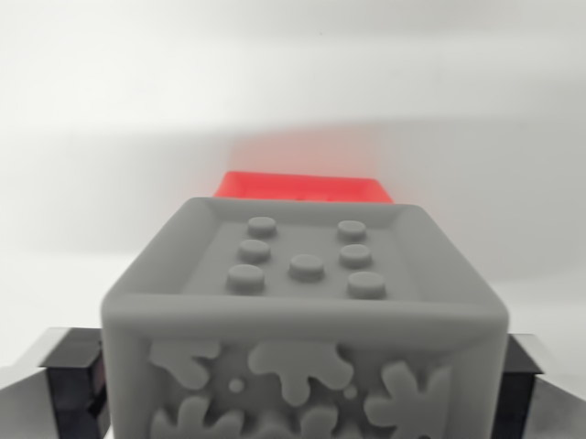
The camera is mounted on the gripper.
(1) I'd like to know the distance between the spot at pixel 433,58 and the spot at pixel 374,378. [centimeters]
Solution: 11.7
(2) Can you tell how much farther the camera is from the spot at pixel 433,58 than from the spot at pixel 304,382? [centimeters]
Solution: 8.4
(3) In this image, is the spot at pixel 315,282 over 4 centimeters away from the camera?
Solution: yes
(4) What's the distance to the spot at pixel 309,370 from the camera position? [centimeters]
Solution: 6.6
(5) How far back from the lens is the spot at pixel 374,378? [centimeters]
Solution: 6.8
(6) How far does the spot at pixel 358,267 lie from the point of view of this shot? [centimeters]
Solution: 8.3
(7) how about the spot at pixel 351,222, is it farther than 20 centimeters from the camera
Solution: no
